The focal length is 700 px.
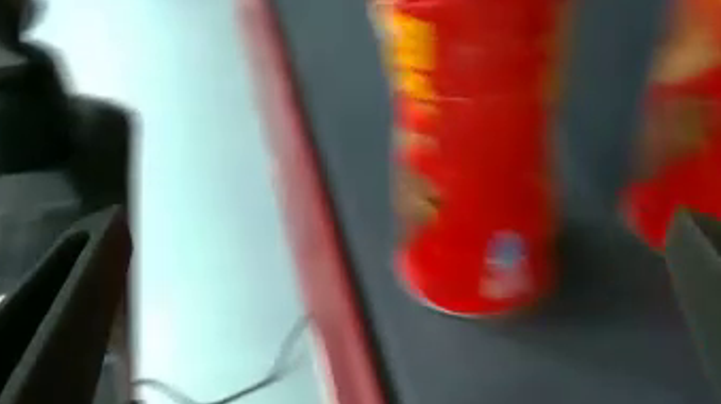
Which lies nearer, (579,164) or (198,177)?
(579,164)

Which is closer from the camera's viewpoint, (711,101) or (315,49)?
(711,101)

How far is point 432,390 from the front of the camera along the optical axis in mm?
268

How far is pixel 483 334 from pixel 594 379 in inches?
1.78

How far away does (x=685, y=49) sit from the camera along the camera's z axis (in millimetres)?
249

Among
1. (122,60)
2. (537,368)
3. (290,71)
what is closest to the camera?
(537,368)

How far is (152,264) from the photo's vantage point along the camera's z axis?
1614mm

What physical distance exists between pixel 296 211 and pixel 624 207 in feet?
0.508

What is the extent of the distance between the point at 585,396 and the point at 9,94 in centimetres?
41.4

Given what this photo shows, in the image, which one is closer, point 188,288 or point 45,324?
point 45,324

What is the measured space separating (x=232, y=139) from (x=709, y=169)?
1681 mm

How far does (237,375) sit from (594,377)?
119.1cm

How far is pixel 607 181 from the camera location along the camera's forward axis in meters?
0.329

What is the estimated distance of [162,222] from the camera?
170.9 cm

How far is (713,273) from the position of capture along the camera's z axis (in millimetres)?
108

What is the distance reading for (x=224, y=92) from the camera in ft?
6.602

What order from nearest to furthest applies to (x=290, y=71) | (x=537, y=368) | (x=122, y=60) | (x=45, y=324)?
1. (x=45, y=324)
2. (x=537, y=368)
3. (x=290, y=71)
4. (x=122, y=60)

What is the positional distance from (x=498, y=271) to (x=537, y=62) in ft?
0.299

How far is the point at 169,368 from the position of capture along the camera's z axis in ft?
4.634

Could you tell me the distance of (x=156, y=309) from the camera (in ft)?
4.999

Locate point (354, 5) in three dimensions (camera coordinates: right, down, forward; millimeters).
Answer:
(-6, -128, 467)

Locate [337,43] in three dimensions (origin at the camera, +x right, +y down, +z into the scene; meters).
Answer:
(-0.016, -0.097, 0.439)

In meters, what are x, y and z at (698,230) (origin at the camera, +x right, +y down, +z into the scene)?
(0.054, 0.005, 0.114)
